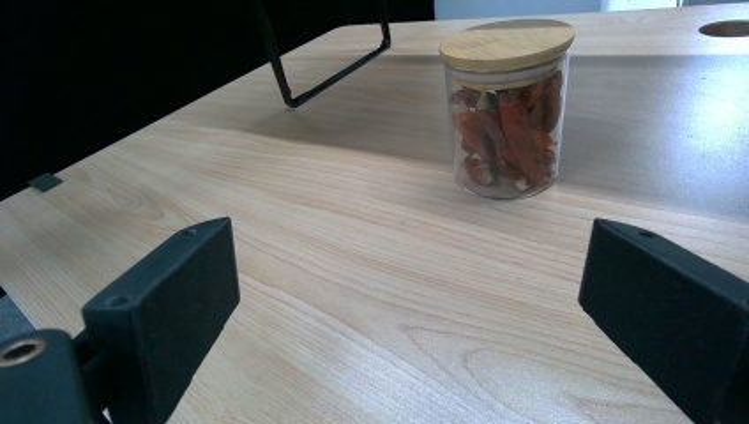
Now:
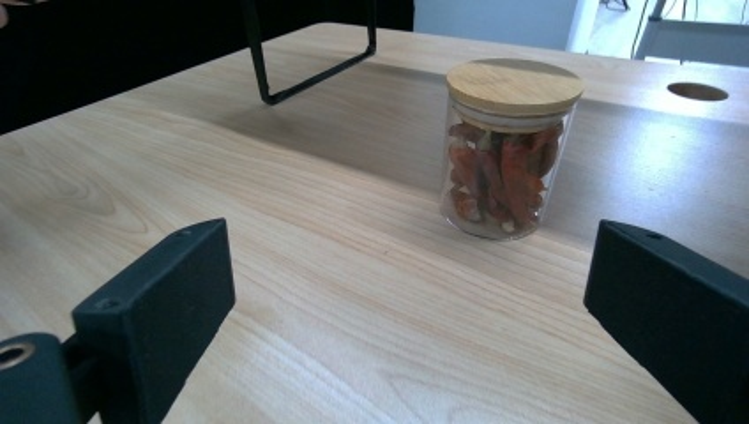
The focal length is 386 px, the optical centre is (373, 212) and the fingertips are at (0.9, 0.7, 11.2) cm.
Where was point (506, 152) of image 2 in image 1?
[503, 109]
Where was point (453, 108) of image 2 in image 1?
[450, 76]
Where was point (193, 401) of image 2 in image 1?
[233, 362]
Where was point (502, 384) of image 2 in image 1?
[516, 327]
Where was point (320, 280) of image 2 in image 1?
[342, 252]
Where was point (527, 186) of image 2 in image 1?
[533, 141]
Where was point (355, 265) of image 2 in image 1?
[374, 237]
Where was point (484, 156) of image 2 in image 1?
[484, 116]
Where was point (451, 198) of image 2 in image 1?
[465, 167]
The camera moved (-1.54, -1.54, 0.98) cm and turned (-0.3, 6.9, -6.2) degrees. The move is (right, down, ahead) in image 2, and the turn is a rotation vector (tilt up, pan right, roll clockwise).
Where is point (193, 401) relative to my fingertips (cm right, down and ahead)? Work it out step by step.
In image 1: (233, 362)
Lens distortion: small
With the camera's turn undone = (233, 362) rotated by (0.3, -6.9, 6.2) degrees = (162, 349)
Parallax in y = 349 − 401 = -52 px
Pixels from centre = 349 − 212 = 137 px
Depth = (focal length × move down − pixels from centre × move ahead) / parallax = (386 × (-1.54) − 137 × 0.98) / (-52) = (-594.44 − 134.26) / (-52) = -728.7 / (-52) = 14.0 cm
Right of the camera = (x − centre x) × depth / focal length = (193 − 373) × 14.0 / 386 = -6.5 cm
Down from the camera = (y − centre y) × depth / focal length = (401 − 212) × 14.0 / 386 = 6.9 cm
Offset = (right, down, depth) − fingertips = (-6.5, 6.9, 14.0) − (0.9, 0.7, 11.2) = (-7.4, 6.2, 2.8) cm
Is that point where the fingertips would close? no
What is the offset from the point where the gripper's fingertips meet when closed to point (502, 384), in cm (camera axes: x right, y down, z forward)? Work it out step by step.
In image 1: (516, 327)
Lens distortion: small
With the camera's turn undone = (516, 327) rotated by (0.3, -6.9, 6.2) degrees = (453, 333)
Parallax in y = 333 − 384 = -51 px
Pixels from centre = 333 − 212 = 121 px
Depth = (focal length × move down − pixels from centre × move ahead) / parallax = (386 × (-1.54) − 121 × 0.98) / (-51) = (-594.44 − 118.58) / (-51) = -713.02 / (-51) = 14.0 cm
Right of the camera = (x − centre x) × depth / focal length = (502 − 373) × 14.0 / 386 = 4.7 cm
Down from the camera = (y − centre y) × depth / focal length = (384 − 212) × 14.0 / 386 = 6.2 cm
Offset = (right, down, depth) − fingertips = (4.7, 6.2, 14.0) − (0.9, 0.7, 11.2) = (3.8, 5.5, 2.8) cm
Is that point where the fingertips would close? no
